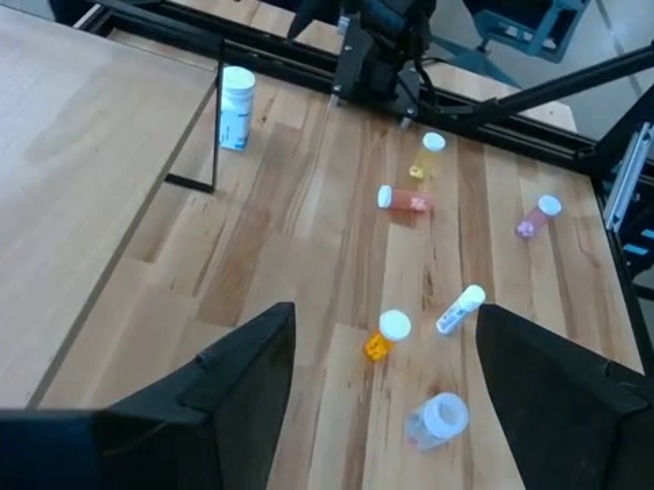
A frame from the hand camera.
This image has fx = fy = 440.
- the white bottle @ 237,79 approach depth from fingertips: 40.5 cm.
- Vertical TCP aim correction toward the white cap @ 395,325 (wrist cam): Down.
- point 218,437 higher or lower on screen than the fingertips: Lower.
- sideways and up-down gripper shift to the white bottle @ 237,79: Left: 13.6 cm, then up: 6.5 cm.
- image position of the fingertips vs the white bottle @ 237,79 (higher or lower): Lower.
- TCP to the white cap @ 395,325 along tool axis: 23.6 cm.
